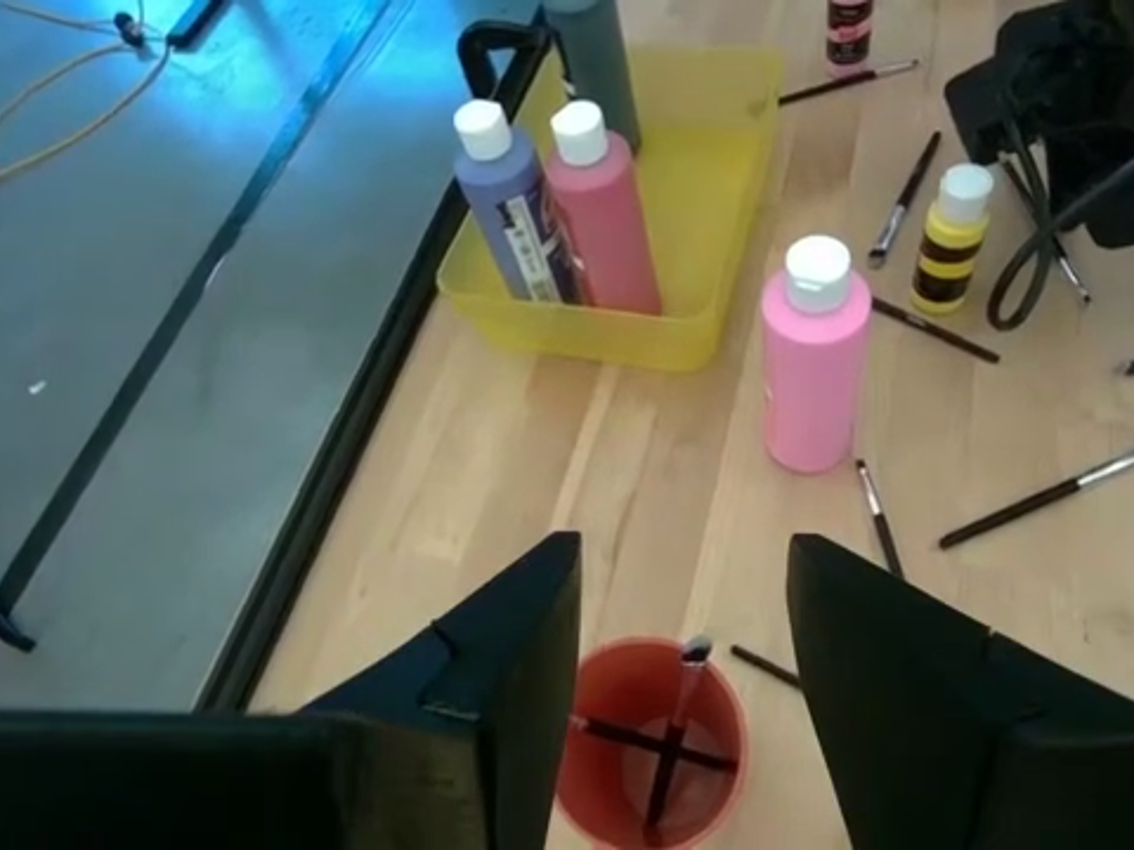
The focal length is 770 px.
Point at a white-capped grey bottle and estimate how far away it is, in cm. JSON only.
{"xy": [591, 83], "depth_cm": 55.0}
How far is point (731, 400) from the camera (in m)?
0.490
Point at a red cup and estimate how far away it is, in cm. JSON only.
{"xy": [629, 683], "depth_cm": 33.5}
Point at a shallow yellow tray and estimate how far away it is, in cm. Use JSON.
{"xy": [707, 90], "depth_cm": 59.1}
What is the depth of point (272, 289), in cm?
187.2
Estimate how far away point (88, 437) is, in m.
1.735
